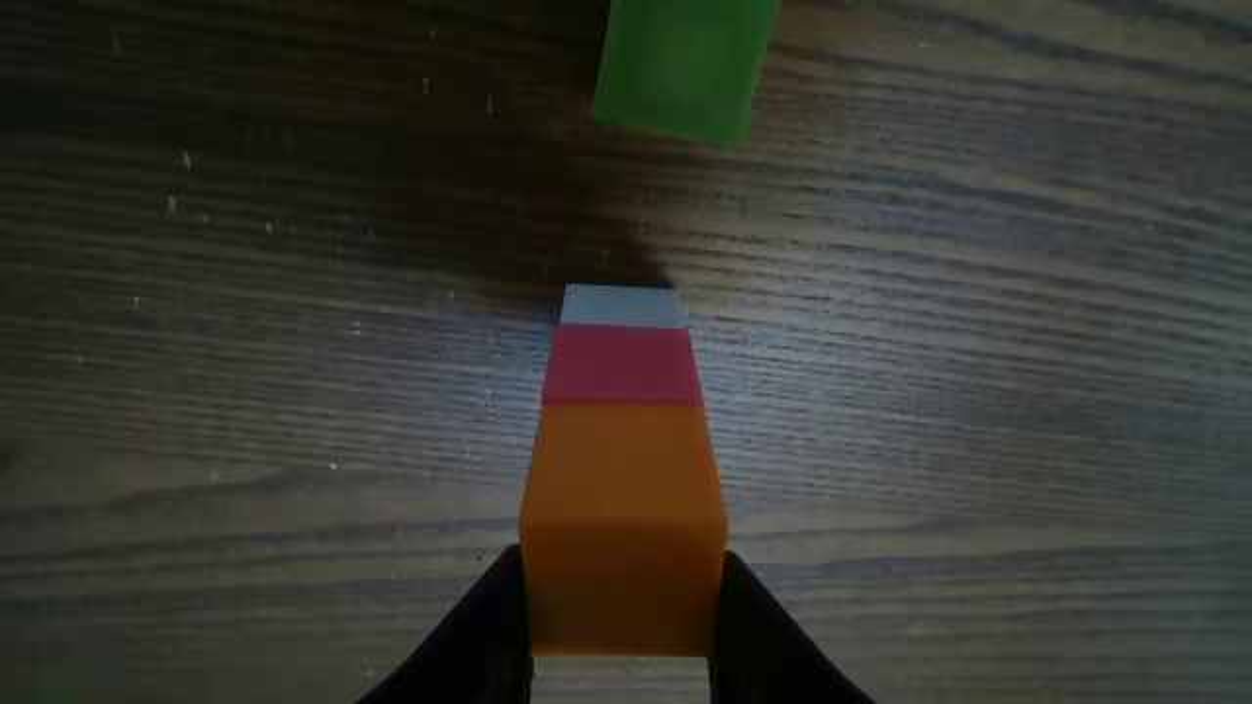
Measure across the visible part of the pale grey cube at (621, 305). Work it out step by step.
Physical size ≈ 2.5 cm
Opposite edges: (565, 303), (682, 309)
Size in the image = √((682 − 565)² + (309 − 303)²) = 117 px
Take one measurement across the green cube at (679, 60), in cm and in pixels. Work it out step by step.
Physical size ≈ 2.5 cm
Opposite edges: (603, 46), (760, 75)
Size in the image = √((760 − 603)² + (75 − 46)²) = 160 px
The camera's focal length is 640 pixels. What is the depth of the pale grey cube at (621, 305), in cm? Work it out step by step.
Depth = focal length × physical size / size in the image = 640 × 2.5 / 117 = 13.7 cm
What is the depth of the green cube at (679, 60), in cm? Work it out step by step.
Depth = focal length × physical size / size in the image = 640 × 2.5 / 160 = 10.0 cm
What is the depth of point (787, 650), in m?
0.067
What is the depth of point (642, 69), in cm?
10.0
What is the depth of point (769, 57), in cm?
12.4
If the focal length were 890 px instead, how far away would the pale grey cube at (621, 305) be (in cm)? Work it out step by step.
Depth = focal length × physical size / size in the image = 890 × 2.5 / 117 = 19.0 cm
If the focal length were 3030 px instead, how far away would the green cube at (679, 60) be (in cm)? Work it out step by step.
Depth = focal length × physical size / size in the image = 3030 × 2.5 / 160 = 47.3 cm
